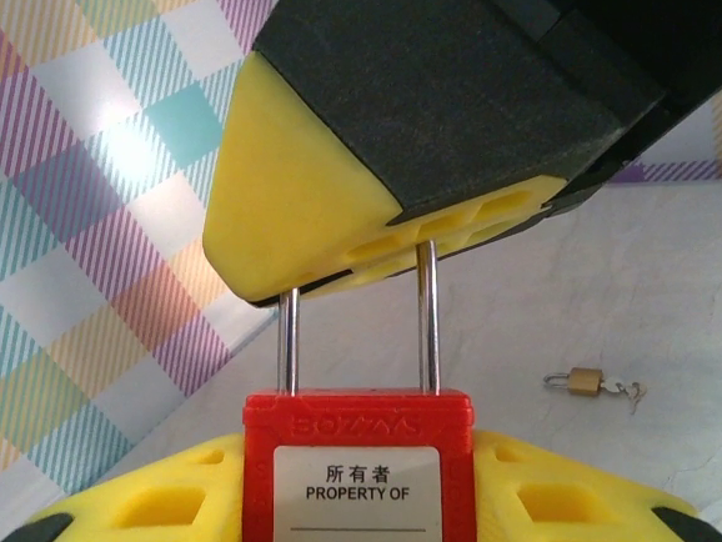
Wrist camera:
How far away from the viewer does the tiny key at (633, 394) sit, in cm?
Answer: 39.6 centimeters
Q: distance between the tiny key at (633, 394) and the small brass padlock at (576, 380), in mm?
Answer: 44 millimeters
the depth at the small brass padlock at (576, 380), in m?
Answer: 0.418 meters
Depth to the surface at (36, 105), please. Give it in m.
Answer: 0.547 meters
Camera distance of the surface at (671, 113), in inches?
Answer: 3.2 inches
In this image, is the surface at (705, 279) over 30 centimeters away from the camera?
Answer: Yes
